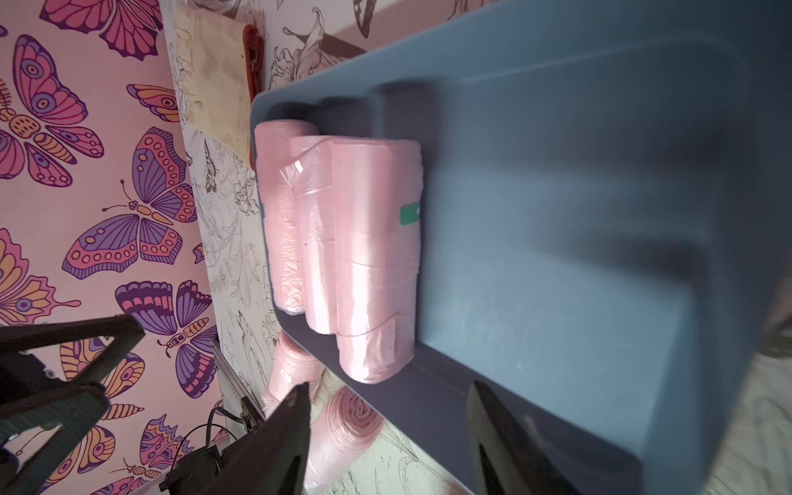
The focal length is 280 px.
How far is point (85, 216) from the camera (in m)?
0.511
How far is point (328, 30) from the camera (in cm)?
20.0
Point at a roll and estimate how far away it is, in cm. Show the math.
Location: (378, 170)
Endpoints: (377, 140), (377, 382)
Size in the image = 382 - 140 = 242 px
Real size: about 12.6 cm
Distance from the camera = focal length * real size / size in the image = 280 * 12.6 / 242 = 14.6 cm
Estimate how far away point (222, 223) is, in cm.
46.2
